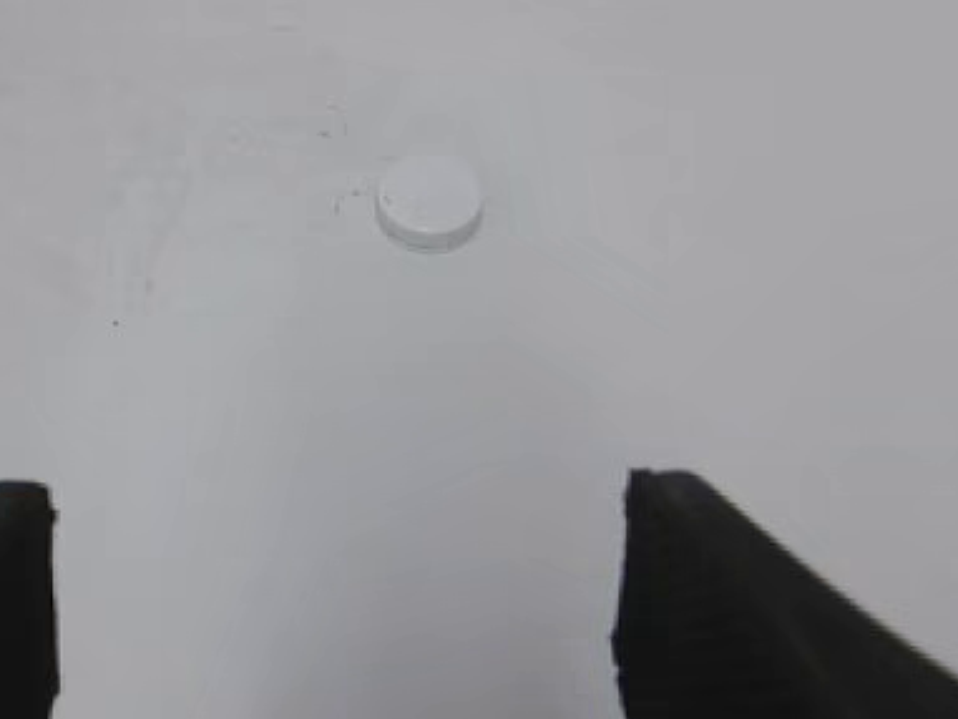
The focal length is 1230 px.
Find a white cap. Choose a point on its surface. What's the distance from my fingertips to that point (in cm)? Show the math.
Where the fingertips would meet: at (340, 570), depth ≈ 12.1 cm
White cap: at (428, 199), depth ≈ 44.5 cm
Ahead = object depth - fingertip depth = 44.5 - 12.1 = 32.4 cm
Right of the fingertips ≈ 2.9 cm
Down from the fingertips ≈ -6.6 cm
Total distance = √(ahead² + right² + down²) = √(32.4² + 2.9² + (-6.6)²) = 33.2 cm
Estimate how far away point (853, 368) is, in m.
0.41
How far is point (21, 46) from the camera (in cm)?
50.1
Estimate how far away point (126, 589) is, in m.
0.36
